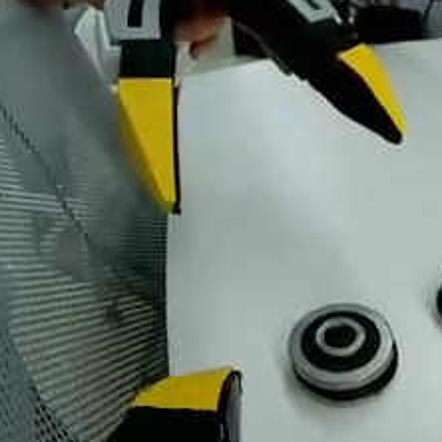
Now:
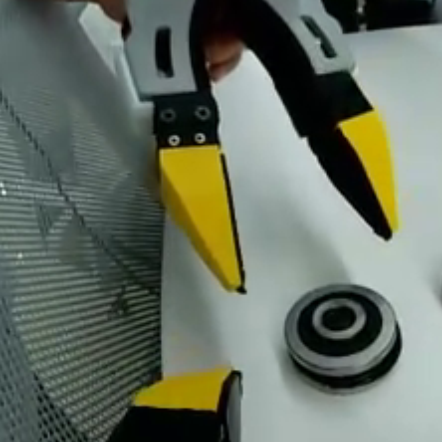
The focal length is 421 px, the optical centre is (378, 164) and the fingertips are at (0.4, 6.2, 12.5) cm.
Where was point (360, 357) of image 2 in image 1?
[360, 373]
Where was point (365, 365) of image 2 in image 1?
[364, 379]
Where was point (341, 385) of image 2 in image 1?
[342, 398]
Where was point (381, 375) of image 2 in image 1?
[379, 389]
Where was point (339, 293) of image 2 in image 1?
[340, 312]
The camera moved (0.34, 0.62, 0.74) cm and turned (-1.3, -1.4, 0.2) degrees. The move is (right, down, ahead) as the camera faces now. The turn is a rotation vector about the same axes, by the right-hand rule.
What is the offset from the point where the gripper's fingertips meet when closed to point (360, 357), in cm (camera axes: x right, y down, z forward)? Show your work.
Same point in image 1: (360, 373)
Lens distortion: large, but it mostly cancels out here
Corrected for the turn = (360, 373) rotated by (1.3, 1.4, -0.2) degrees = (371, 361)
Disparity in x = 371 - 360 = 11 px
Pixels from centre = 371 - 378 = -7 px
Depth = (focal length · move right - pixels from centre · move ahead) / disparity = (421 · 0.34 - (-7) · 0.74) / 11 = (143.14 - (-5.18)) / 11 = 148.32 / 11 = 13.5 cm
Right of the camera ≈ -0.6 cm
Down from the camera ≈ 6.7 cm
Offset = (right, down, depth) - fingertips = (-0.6, 6.7, 13.5) - (0.4, 6.2, 12.5) = (-1.0, 0.5, 1.0) cm
Would closing now pinch that exact spot? maybe
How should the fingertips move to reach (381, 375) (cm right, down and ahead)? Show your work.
Same point in image 1: (379, 389)
Lens distortion: too large to triangulate
Depth by eye ≈ 13.8 cm
Right of the camera ≈ 0.1 cm
Down from the camera ≈ 7.6 cm
Offset = (right, down, depth) - fingertips = (0.1, 7.6, 13.8) - (0.4, 6.2, 12.5) = (-0.3, 1.4, 1.3) cm
Would closing now pinch that exact spot? maybe
